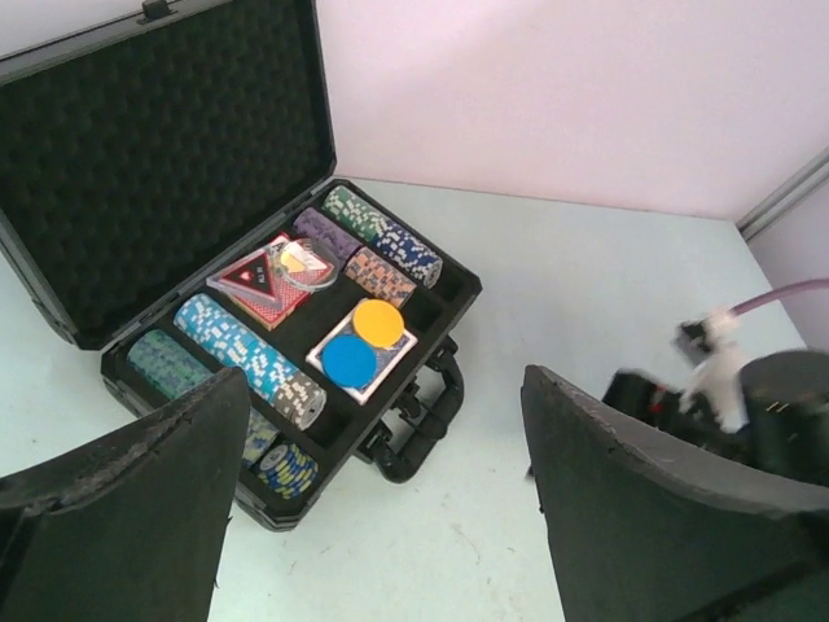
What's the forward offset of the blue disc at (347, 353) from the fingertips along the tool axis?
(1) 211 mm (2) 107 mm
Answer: (1) 211 mm
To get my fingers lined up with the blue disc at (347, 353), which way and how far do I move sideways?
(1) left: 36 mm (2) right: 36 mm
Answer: (1) left: 36 mm
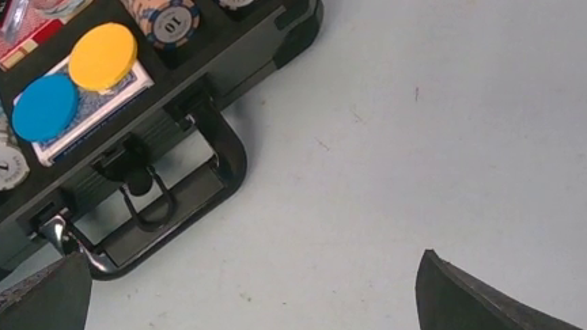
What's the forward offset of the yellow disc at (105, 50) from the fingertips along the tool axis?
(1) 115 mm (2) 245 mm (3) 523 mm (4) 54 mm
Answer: (2) 245 mm
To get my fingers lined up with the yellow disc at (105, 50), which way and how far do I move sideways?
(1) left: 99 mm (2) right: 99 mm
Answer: (1) left: 99 mm
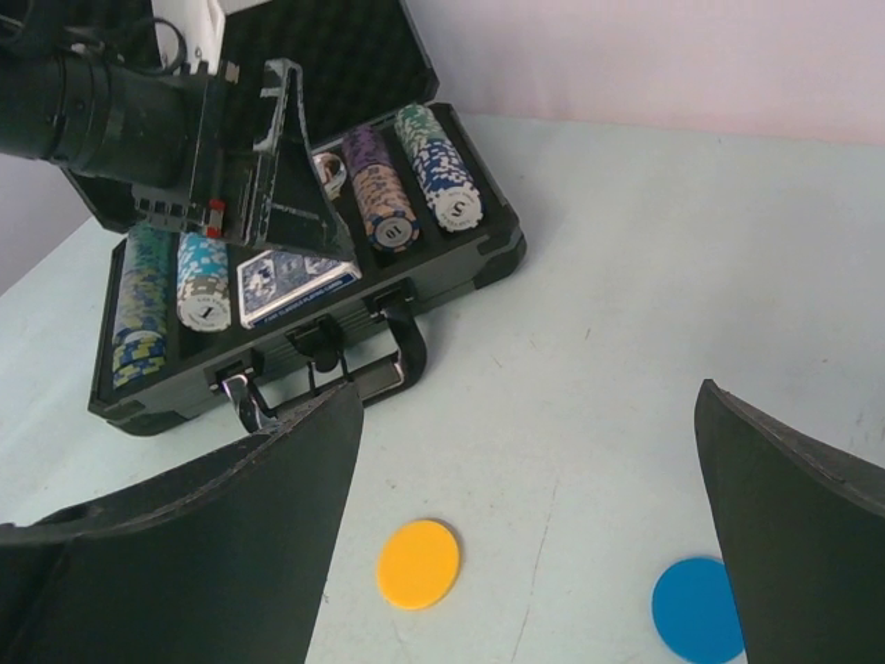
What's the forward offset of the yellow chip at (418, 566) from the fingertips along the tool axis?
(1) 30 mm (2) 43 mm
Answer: (1) 30 mm
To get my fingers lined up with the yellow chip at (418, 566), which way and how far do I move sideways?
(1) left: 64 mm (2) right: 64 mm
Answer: (1) left: 64 mm
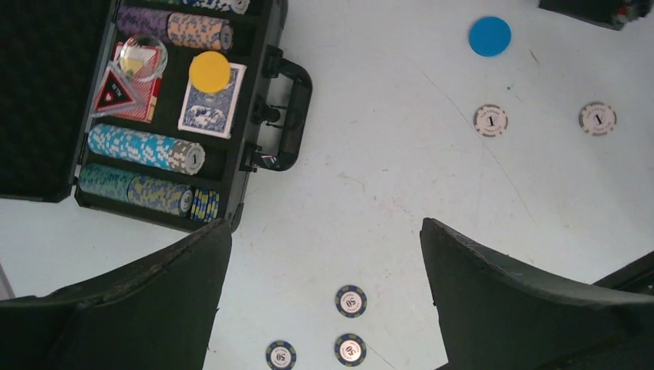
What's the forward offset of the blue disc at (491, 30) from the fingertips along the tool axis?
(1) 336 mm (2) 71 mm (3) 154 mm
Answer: (1) 336 mm
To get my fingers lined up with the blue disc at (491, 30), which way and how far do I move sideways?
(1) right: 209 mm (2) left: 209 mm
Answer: (1) right: 209 mm
